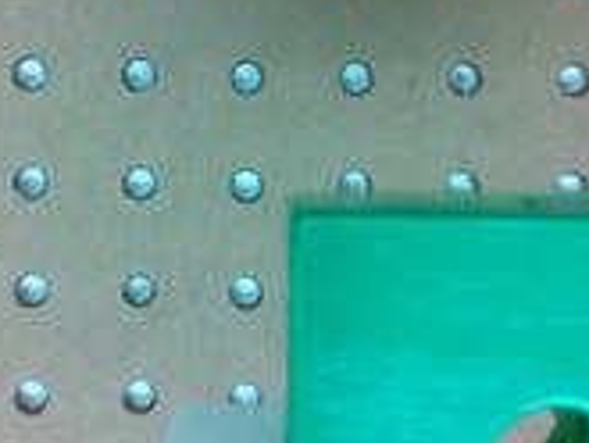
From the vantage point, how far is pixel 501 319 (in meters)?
0.118

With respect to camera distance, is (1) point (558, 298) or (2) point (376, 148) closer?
(1) point (558, 298)

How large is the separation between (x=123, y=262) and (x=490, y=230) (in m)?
0.153

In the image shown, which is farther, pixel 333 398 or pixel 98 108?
pixel 98 108

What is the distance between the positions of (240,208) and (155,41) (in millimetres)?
44

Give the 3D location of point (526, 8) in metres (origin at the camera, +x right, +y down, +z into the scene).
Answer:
(0.053, -0.049, 0.252)

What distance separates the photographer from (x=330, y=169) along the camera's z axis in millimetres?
255

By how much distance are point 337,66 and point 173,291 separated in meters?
0.065

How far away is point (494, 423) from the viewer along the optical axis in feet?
0.390

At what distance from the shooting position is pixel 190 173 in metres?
0.254

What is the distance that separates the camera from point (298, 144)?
254 mm

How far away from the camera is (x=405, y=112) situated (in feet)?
0.833

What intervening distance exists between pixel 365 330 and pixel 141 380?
0.497ft

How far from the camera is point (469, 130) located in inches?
10.04

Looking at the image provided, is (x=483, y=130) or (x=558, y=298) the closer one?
(x=558, y=298)

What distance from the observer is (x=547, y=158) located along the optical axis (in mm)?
257

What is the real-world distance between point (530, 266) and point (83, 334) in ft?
0.529

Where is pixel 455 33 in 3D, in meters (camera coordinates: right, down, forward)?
(0.037, -0.043, 0.252)

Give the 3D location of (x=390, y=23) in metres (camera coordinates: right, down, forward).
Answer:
(0.022, -0.046, 0.251)

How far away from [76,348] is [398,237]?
0.158 meters

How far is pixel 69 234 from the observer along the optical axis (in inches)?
10.03
